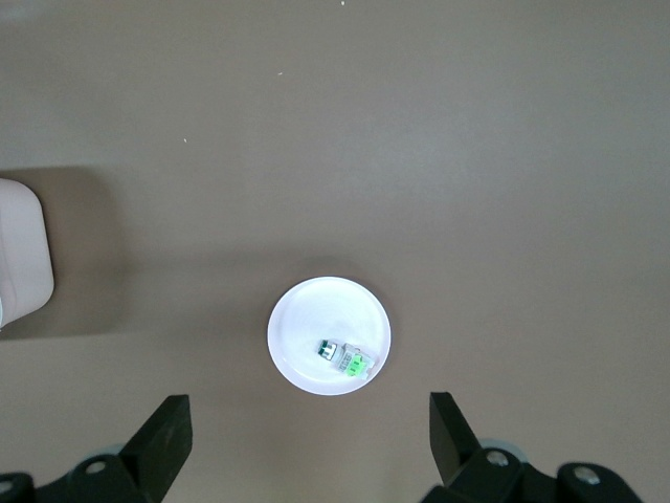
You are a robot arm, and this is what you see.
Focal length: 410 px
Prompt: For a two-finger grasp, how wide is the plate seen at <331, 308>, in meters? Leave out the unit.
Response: 0.181

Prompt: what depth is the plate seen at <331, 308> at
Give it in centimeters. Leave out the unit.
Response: 60.4

